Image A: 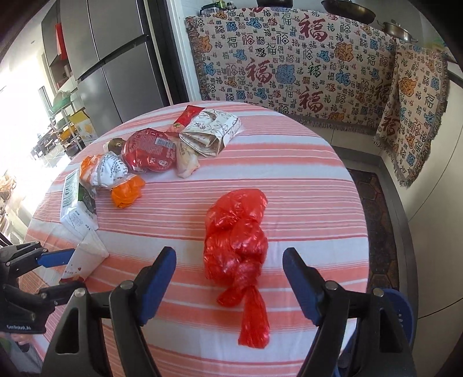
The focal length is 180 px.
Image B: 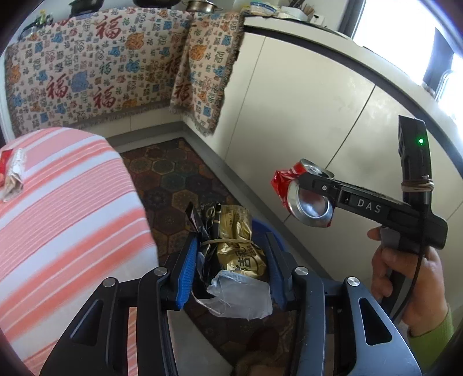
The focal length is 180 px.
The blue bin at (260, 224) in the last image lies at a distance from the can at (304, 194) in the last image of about 31.5 centimetres.
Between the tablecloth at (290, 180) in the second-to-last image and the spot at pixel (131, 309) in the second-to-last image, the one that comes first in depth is the spot at pixel (131, 309) in the second-to-last image.
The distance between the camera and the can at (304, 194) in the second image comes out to 19.2 centimetres.
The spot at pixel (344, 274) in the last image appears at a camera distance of 52.4 centimetres.
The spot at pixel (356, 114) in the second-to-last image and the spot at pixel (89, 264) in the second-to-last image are 102.2 centimetres apart.
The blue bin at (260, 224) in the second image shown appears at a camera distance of 49.4 centimetres.
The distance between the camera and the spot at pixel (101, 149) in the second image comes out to 25.2 centimetres.
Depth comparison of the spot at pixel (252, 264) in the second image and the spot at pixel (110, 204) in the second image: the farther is the spot at pixel (110, 204) in the second image.
